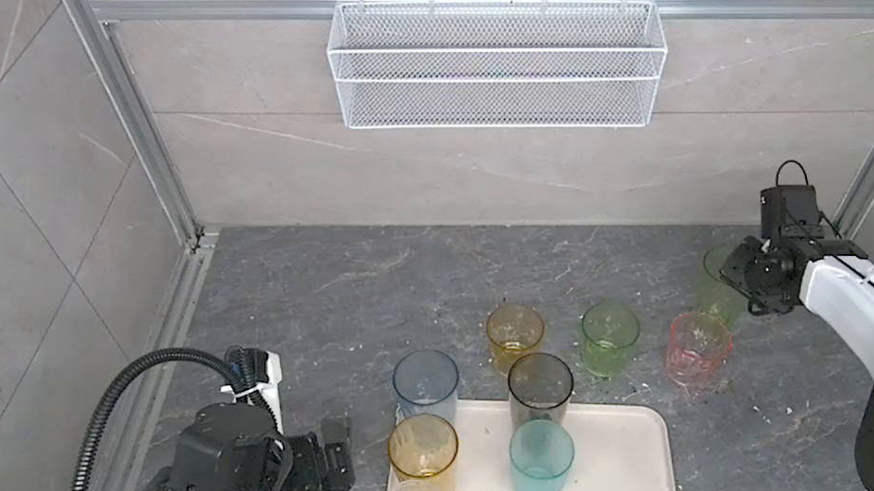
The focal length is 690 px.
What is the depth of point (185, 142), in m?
1.130
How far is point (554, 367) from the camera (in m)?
0.887
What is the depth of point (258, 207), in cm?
124.7
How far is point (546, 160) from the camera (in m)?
1.159
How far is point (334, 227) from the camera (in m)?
1.243
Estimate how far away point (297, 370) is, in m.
1.049
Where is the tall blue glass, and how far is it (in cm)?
(427, 373), 87.4 cm
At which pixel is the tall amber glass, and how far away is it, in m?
(428, 443), 0.864 m
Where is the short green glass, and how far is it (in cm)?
(608, 335), 104.6 cm
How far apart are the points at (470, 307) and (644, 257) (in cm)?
32.2
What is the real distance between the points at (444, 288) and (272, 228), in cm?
34.5
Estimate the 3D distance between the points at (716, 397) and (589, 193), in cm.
41.9
